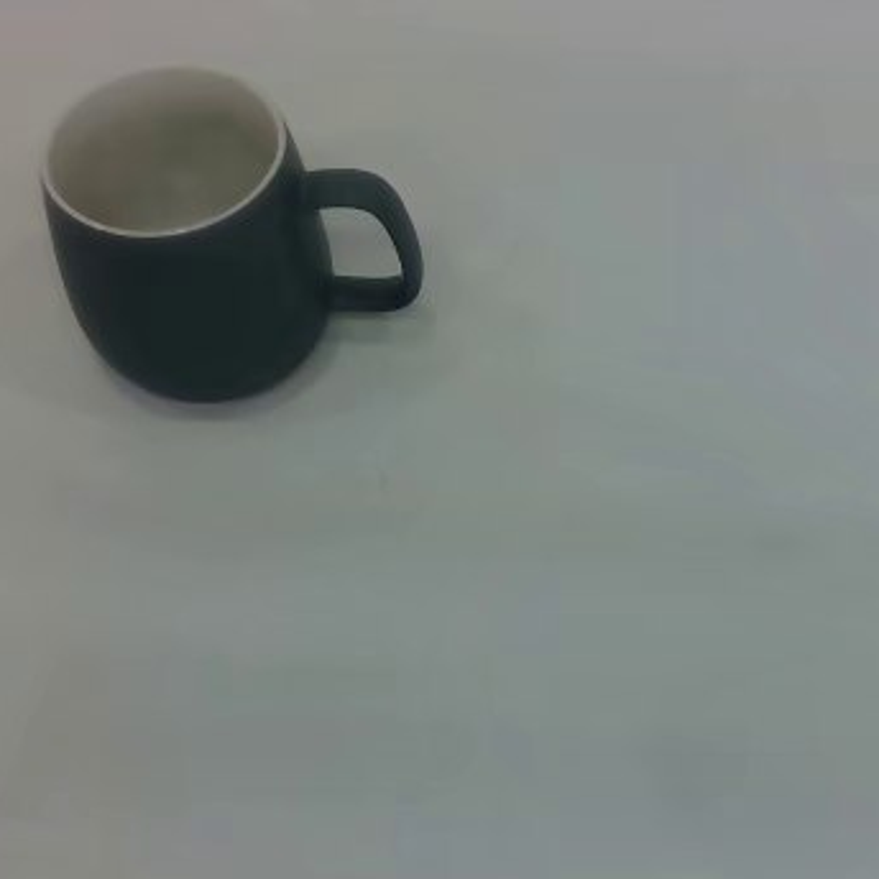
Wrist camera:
In the real world, how wide is the grey cup at <198, 244>? [inches] I'd estimate 3.7 in.
What is the depth value of the grey cup at <198, 244>? [inches] Roughly 19.6 in from the viewpoint.
